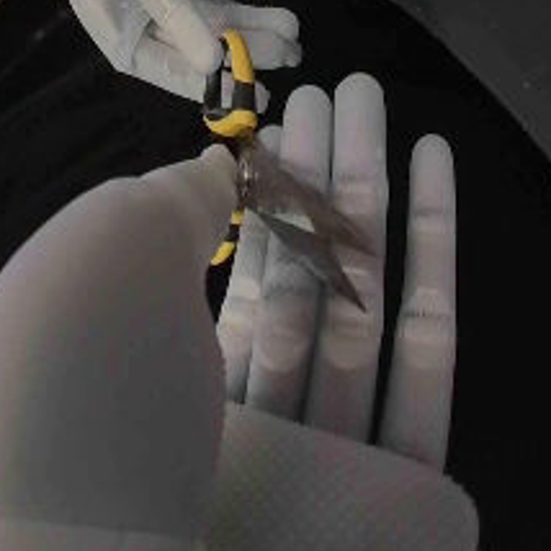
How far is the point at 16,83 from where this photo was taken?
2.745 feet

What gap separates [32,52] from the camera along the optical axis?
88.9cm

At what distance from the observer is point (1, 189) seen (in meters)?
0.683

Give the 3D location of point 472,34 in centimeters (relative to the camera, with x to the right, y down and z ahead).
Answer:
(15.6, -13.4, 22.4)

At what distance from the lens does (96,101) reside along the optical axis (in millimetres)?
720

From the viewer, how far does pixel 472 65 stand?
240 millimetres

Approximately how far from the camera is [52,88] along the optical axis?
2.571ft

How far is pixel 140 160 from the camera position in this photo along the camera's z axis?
0.626 meters

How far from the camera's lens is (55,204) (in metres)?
0.638

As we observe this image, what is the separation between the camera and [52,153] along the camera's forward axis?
2.259 feet

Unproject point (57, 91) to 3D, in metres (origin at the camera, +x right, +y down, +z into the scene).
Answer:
(-0.578, -0.407, 0.772)
